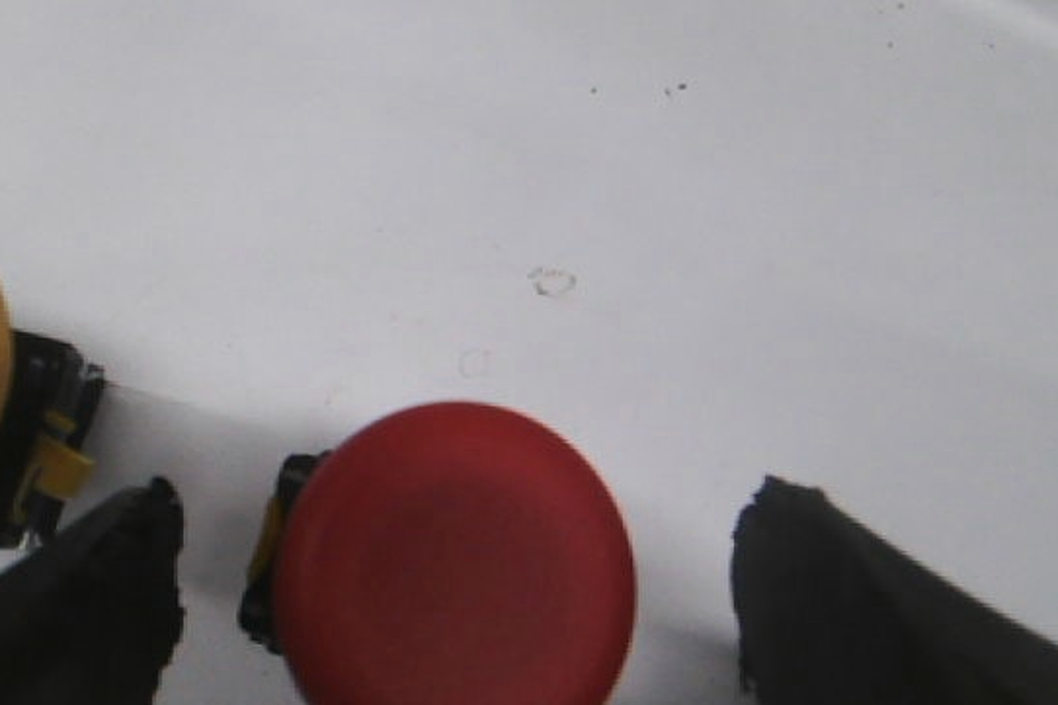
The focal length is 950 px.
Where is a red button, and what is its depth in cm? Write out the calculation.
Location: (455, 614)
Opposite edges: (307, 703), (598, 475)
Apparent size = sqrt((598 - 307)^2 + (703 - 475)^2) = 370 px
Actual size ≈ 3.8 cm
Depth = focal length * actual size / apparent size = 950 * 3.8 / 370 = 9.8 cm
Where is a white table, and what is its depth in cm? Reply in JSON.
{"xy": [428, 139], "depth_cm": 19.3}
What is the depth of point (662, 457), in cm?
18.8
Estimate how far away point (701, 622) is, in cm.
18.3
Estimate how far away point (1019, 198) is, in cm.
22.1
